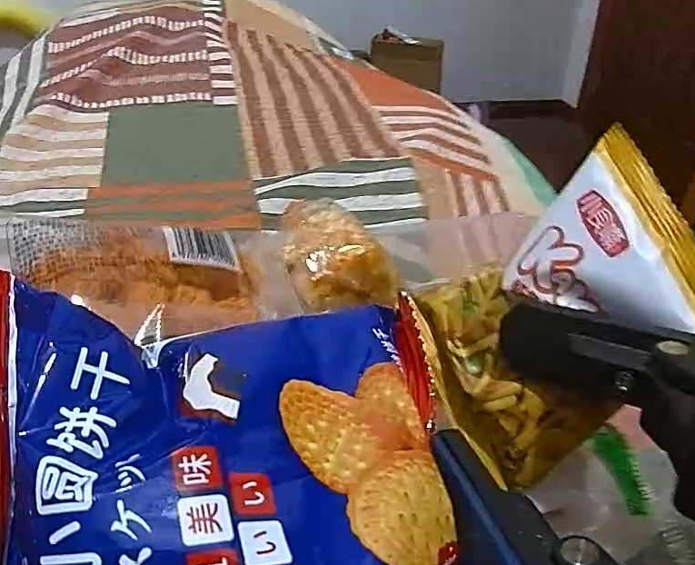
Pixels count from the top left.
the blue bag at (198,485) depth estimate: 3.1 in
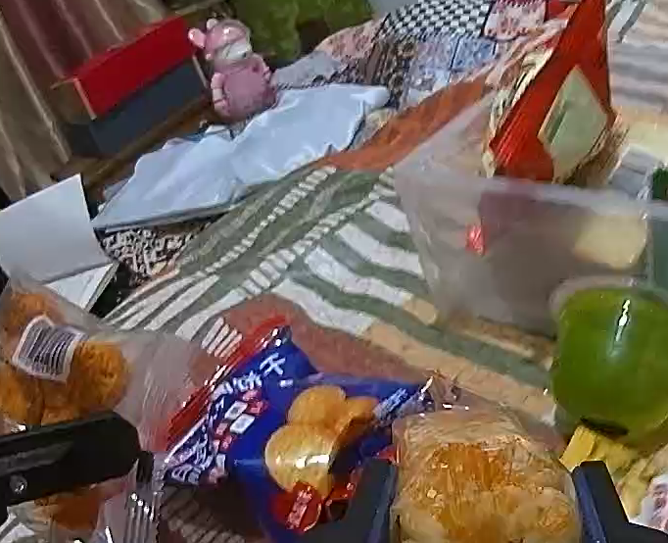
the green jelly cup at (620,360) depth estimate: 6.6 in
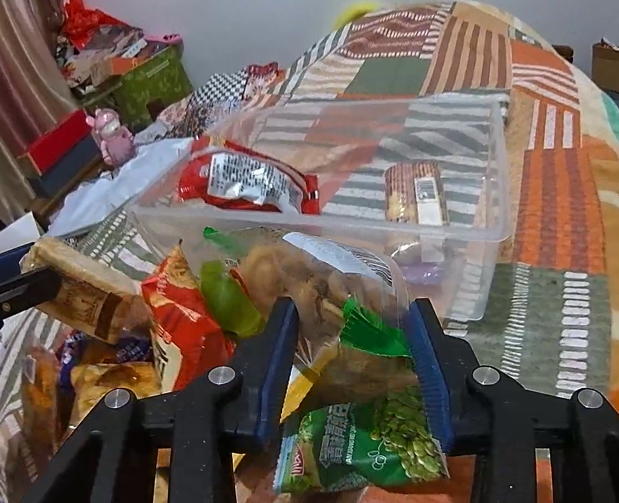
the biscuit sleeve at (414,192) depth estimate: 9.7 in
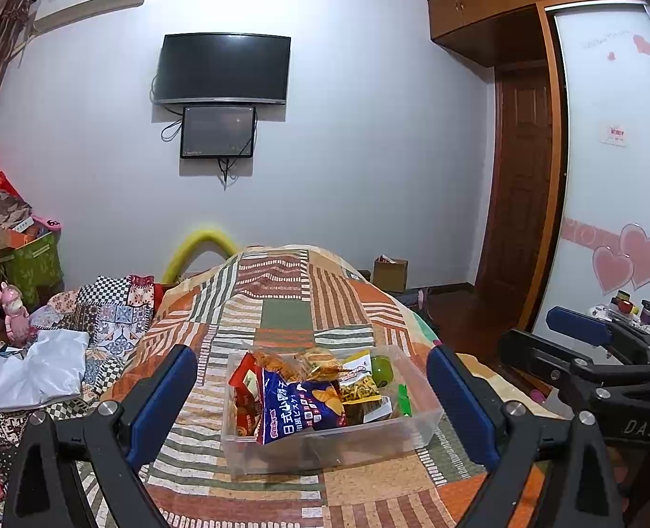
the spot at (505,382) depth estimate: 17.3 in
